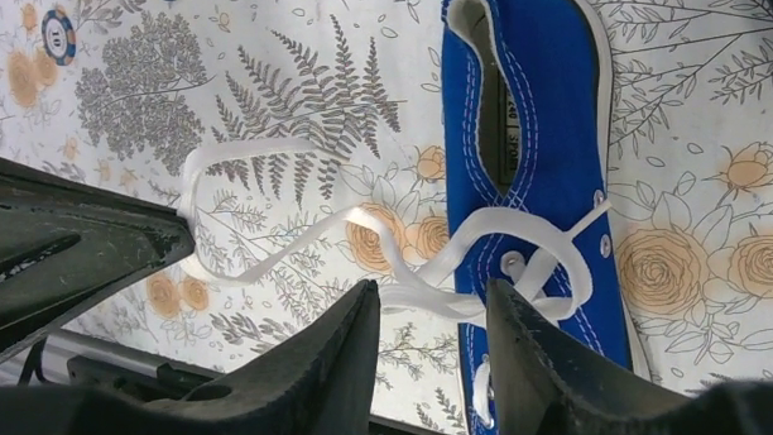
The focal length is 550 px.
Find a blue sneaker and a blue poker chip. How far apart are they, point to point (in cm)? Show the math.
Blue sneaker: pixel (524, 53), depth ≈ 17.7 cm
Blue poker chip: pixel (59, 34), depth ≈ 40.3 cm
Difference across the image ≈ 32.1 cm
Depth difference = 40.3 − 17.7 = 22.6 cm
Distance = √(difference across the image² + depth difference²) = √(32.1² + 22.6²) = 39.3 cm
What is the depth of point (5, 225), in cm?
16.5
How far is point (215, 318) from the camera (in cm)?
39.2
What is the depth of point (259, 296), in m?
0.364
